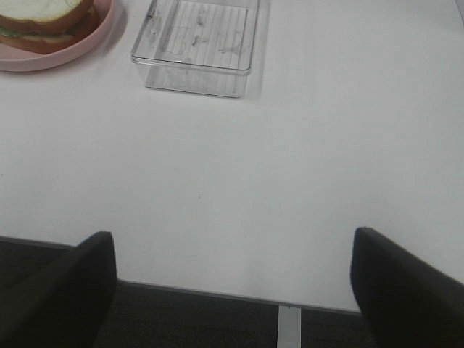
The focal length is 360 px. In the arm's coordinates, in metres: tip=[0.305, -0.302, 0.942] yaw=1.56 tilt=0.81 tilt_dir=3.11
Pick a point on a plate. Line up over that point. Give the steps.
Plate: pixel (15, 59)
Spot straight below the gripper: (219, 306)
Gap right in the picture ~ -0.230 m
Gap up in the picture ~ 0.252 m
Picture right, in the arm's axes = (cos(yaw), sin(yaw)) = (cos(1.56), sin(1.56)) = (0.011, 1.000)
Picture up, in the arm's axes = (-sin(yaw), cos(yaw)) = (-1.000, 0.011)
Move = gap right * picture right + gap up * picture up = -0.230 * (0.011, 1.000) + 0.252 * (-1.000, 0.011) = (-0.255, -0.227) m
Target = tip + move = (0.305, -0.302) + (-0.255, -0.227) = (0.050, -0.529) m
Distance to move = sqrt((-0.255)**2 + (-0.227)**2) = 0.341 m
Already lined up (within 0.02 m)? 0.341 >= 0.02, so no
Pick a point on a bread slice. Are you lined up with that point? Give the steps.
Bread slice: pixel (46, 17)
Spot straight below the gripper: (219, 306)
Gap right in the picture ~ -0.199 m
Gap up in the picture ~ 0.298 m
Picture right, in the arm's axes = (cos(yaw), sin(yaw)) = (cos(1.56), sin(1.56)) = (0.011, 1.000)
Picture up, in the arm's axes = (-sin(yaw), cos(yaw)) = (-1.000, 0.011)
Move = gap right * picture right + gap up * picture up = -0.199 * (0.011, 1.000) + 0.298 * (-1.000, 0.011) = (-0.300, -0.196) m
Target = tip + move = (0.305, -0.302) + (-0.300, -0.196) = (0.005, -0.498) m
Distance to move = sqrt((-0.300)**2 + (-0.196)**2) = 0.358 m
Lined up (within 0.02 m)? 0.358 >= 0.02, so no
